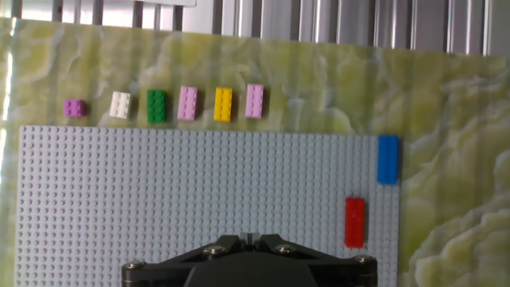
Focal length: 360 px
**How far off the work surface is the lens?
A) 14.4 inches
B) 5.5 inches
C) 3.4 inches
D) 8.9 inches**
A

